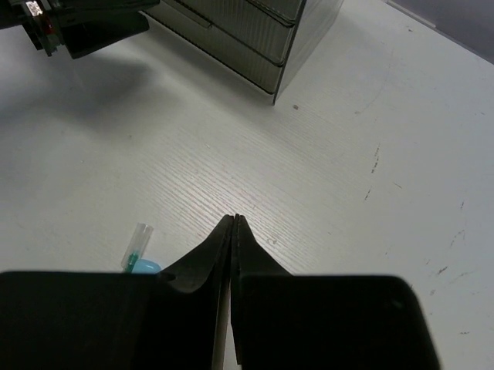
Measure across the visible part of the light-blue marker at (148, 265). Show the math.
Physical span ≈ 2.2 cm
Opposite edges: (134, 265), (160, 266)
Span in pixels = √((160 - 134)² + (266 - 265)²) = 26 px
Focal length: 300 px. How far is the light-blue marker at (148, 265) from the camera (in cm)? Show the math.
Depth = focal length × physical span / span in pixels = 300 × 2.2 / 26 = 25.4 cm
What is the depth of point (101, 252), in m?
0.286
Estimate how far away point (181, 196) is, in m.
0.308
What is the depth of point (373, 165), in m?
0.337
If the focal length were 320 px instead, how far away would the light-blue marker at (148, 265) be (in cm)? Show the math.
Depth = focal length × physical span / span in pixels = 320 × 2.2 / 26 = 27.1 cm
